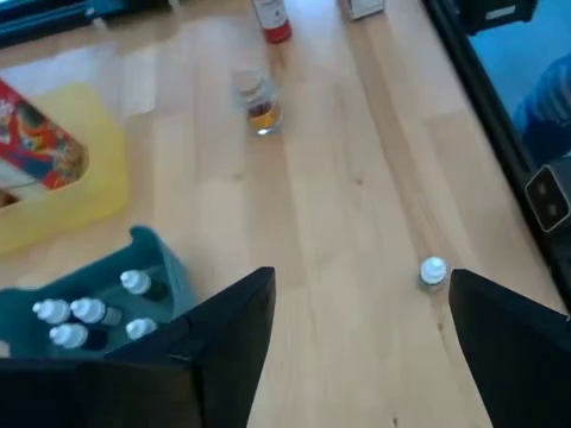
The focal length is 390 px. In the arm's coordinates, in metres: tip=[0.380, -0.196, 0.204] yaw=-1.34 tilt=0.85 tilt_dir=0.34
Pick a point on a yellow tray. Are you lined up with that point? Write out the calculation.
Yellow tray: pixel (43, 215)
Spot straight below the gripper: (376, 371)
Offset right in the image ≈ -0.293 m
Offset up in the image ≈ 0.133 m
Image right, in the arm's axes = (cos(yaw), sin(yaw)) = (cos(-1.34), sin(-1.34)) = (0.229, -0.973)
Image up, in the arm's axes = (-sin(yaw), cos(yaw)) = (0.973, 0.229)
Move = offset right * image right + offset up * image up = -0.293 * (0.229, -0.973) + 0.133 * (0.973, 0.229) = (0.062, 0.316) m
Target = tip + move = (0.380, -0.196) + (0.062, 0.316) = (0.442, 0.120) m
Distance to move = sqrt(0.062^2 + 0.316^2) = 0.322 m
Lined up (within 0.02 m)? 0.322 >= 0.02, so no
